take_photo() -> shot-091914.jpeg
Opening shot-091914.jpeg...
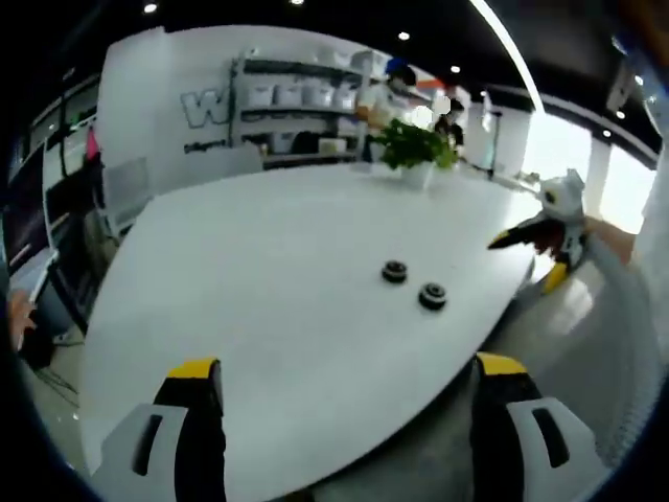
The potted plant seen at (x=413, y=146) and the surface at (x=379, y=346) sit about 83.4 centimeters from each other.
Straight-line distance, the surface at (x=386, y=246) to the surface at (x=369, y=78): 263.1 centimeters.
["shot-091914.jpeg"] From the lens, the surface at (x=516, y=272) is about 38.0 centimeters away.
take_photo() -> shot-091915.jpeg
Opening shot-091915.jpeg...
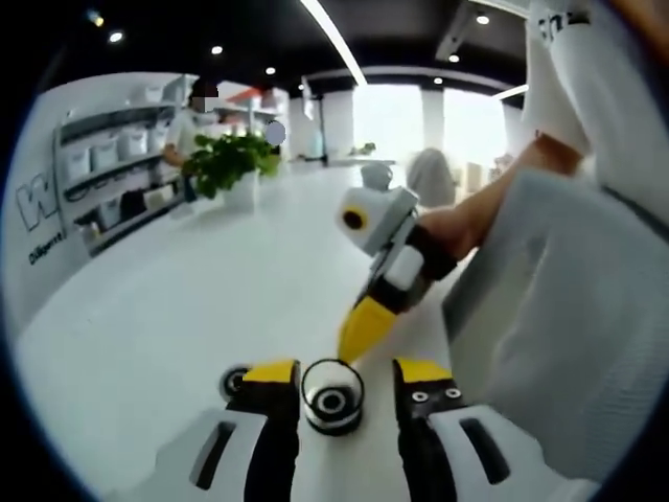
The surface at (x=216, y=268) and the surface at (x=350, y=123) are 525.7 centimeters apart.
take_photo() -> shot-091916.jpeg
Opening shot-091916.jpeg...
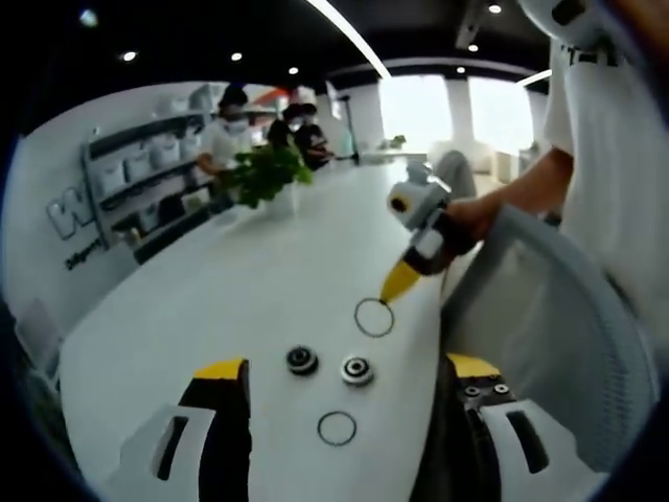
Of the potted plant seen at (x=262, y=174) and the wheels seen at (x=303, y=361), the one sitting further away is the potted plant.
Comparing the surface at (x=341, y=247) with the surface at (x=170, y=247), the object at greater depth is the surface at (x=170, y=247).
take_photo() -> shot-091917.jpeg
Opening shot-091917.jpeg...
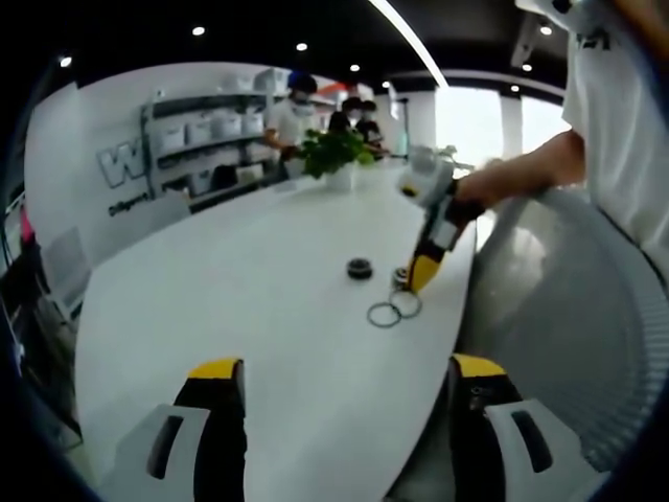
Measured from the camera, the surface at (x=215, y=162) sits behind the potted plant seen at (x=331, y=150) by 144.7 centimeters.
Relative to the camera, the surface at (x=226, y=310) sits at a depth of 30.4 centimeters.
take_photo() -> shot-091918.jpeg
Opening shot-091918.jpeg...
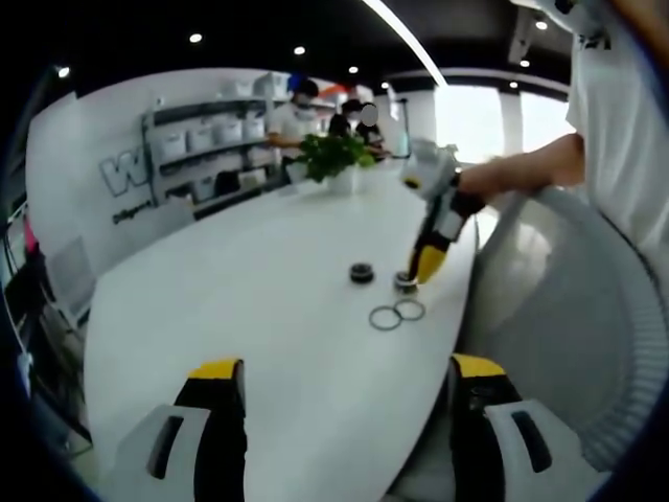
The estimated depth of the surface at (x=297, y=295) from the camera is 35.4 centimeters.
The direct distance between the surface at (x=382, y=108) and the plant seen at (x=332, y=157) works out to 486.7 centimeters.
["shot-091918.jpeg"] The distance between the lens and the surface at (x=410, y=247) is 45.9 centimeters.
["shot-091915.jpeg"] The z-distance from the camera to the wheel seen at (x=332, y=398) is 13.9 centimeters.
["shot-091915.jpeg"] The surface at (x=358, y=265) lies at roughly 34.5 centimeters from the camera.
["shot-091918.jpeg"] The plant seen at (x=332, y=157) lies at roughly 89.0 centimeters from the camera.
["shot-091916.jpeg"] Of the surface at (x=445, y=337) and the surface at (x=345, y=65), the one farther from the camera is the surface at (x=345, y=65).
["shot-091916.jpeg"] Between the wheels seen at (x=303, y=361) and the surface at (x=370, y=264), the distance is 26.7 centimeters.
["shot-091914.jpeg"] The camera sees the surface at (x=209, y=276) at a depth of 32.5 centimeters.
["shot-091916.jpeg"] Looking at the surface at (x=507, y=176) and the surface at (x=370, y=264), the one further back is the surface at (x=507, y=176).
